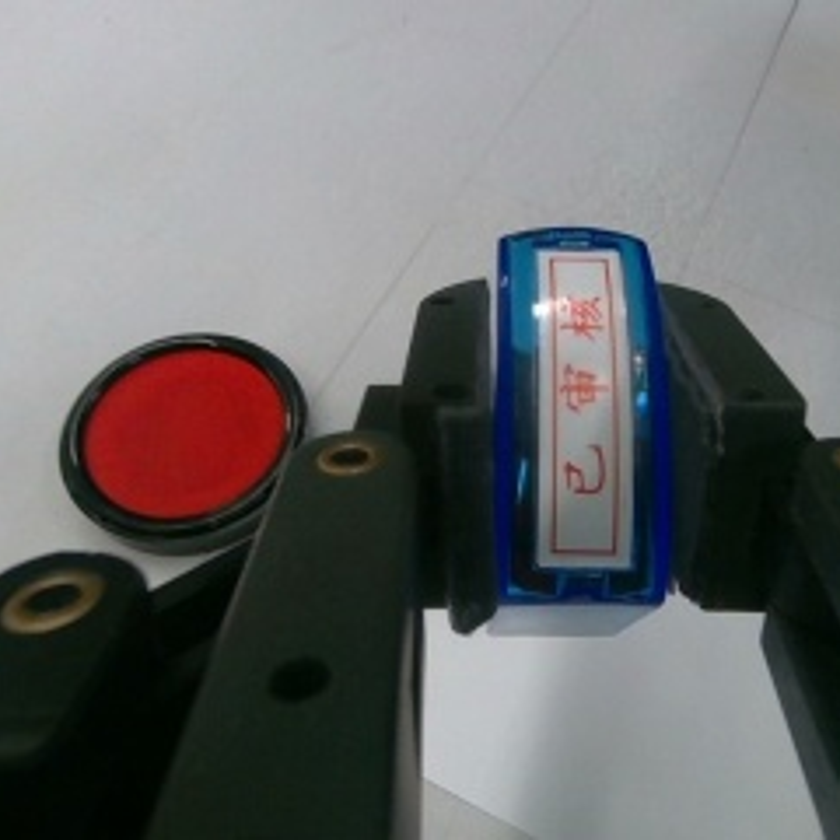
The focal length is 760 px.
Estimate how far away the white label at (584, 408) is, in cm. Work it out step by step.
Physical size ≈ 4.2 cm
Opposite edges: (584, 253), (584, 568)
Size in the image = 568 - 253 = 315 px
Distance from the camera = focal length * physical size / size in the image = 760 * 4.2 / 315 = 10.1 cm
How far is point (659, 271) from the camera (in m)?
0.287
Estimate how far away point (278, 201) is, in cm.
28.5
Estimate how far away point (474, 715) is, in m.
0.200
